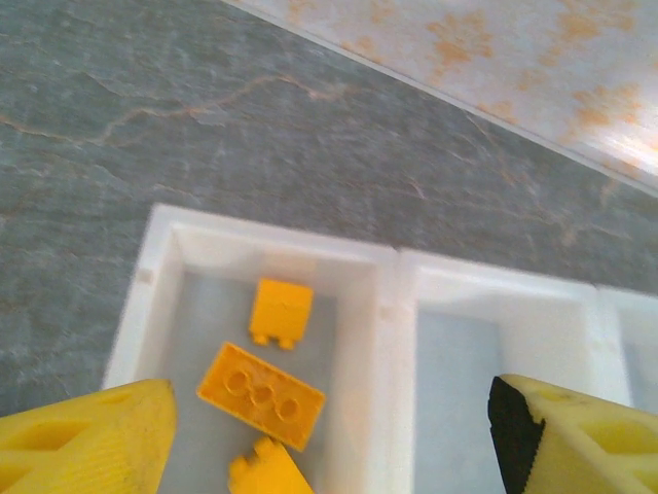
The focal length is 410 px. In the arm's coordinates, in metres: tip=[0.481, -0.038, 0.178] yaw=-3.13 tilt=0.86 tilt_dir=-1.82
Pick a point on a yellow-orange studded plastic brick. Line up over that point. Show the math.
Yellow-orange studded plastic brick: at (261, 395)
Going straight down, the gripper lands at: (259, 402)
Offset right in the image ≈ 0.001 m
Offset up in the image ≈ 0.003 m
Image right, in the arm's axes = (cos(yaw), sin(yaw)) = (cos(-3.13), sin(-3.13)) = (-1.000, -0.012)
Image up, in the arm's axes = (-sin(yaw), cos(yaw)) = (0.012, -1.000)
Move = offset right × image right + offset up × image up = 0.001 × (-1.000, -0.012) + 0.003 × (0.012, -1.000) = (-0.001, -0.003) m
New position = tip + move = (0.481, -0.038) + (-0.001, -0.003) = (0.480, -0.041) m
Distance to move = √((-0.001)² + (-0.003)²) = 0.003 m
Already lined up (within 0.02 m)? 0.003 < 0.02, so yes
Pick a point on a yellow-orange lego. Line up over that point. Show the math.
Yellow-orange lego: at (282, 304)
Going straight down, the gripper lands at: (259, 402)
Offset right in the image ≈ 0.010 m
Offset up in the image ≈ 0.052 m
Image right, in the arm's axes = (cos(yaw), sin(yaw)) = (cos(-3.13), sin(-3.13)) = (-1.000, -0.012)
Image up, in the arm's axes = (-sin(yaw), cos(yaw)) = (0.012, -1.000)
Move = offset right × image right + offset up × image up = 0.010 × (-1.000, -0.012) + 0.052 × (0.012, -1.000) = (-0.009, -0.052) m
New position = tip + move = (0.481, -0.038) + (-0.009, -0.052) = (0.472, -0.090) m
Distance to move = √((-0.009)² + (-0.052)²) = 0.053 m
Already lined up (within 0.02 m)? 0.053 ≥ 0.02, so no
